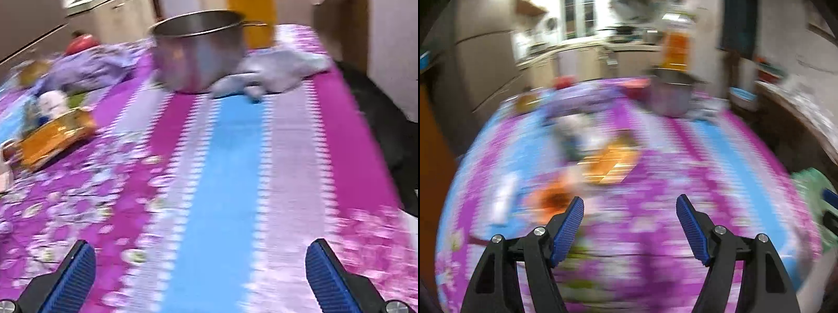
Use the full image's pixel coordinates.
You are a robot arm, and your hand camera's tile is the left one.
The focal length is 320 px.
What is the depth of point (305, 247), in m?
0.22
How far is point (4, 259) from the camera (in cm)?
24.7
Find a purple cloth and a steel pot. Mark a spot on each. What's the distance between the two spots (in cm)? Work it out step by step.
Purple cloth: pixel (103, 64), depth ≈ 50.2 cm
Steel pot: pixel (197, 53), depth ≈ 39.9 cm
Offset across the image ≈ 15.9 cm
Depth offset = 50.2 - 39.9 = 10.3 cm
Total distance = √(offset across the image² + depth offset²) = √(15.9² + 10.3²) = 18.9 cm
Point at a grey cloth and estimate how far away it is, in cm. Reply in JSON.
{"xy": [275, 75], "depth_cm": 38.8}
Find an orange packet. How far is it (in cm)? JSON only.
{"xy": [57, 131], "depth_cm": 36.9}
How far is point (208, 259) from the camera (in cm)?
22.2
